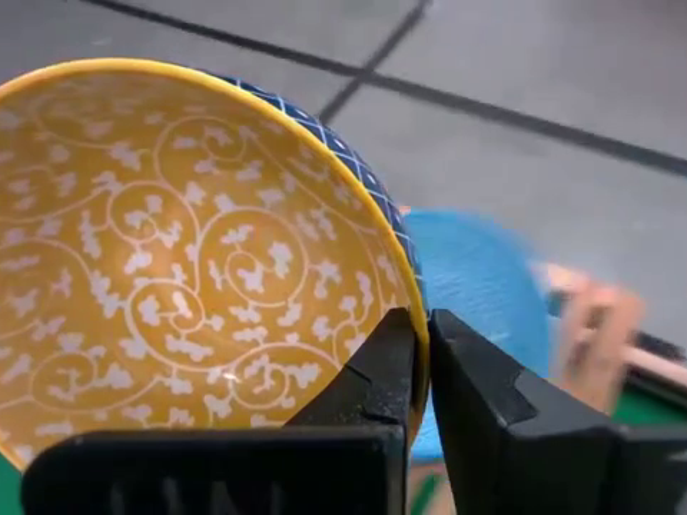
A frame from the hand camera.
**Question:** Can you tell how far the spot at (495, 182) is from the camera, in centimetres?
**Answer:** 159.9 centimetres

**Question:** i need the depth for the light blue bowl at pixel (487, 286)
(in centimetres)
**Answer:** 24.5 centimetres

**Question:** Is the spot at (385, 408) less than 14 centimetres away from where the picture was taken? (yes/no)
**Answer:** Yes

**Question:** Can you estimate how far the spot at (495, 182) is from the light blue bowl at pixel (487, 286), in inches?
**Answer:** 57.4 inches

